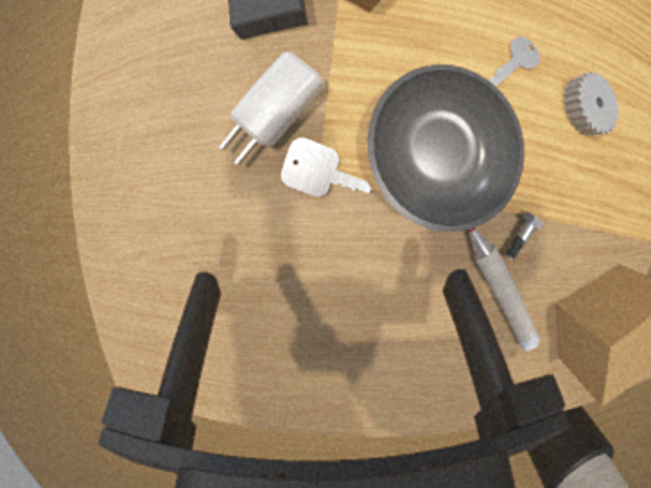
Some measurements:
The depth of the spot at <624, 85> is 12.7 cm.
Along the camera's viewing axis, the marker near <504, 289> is 15.9 cm out.
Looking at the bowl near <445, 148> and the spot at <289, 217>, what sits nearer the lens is the bowl near <445, 148>.
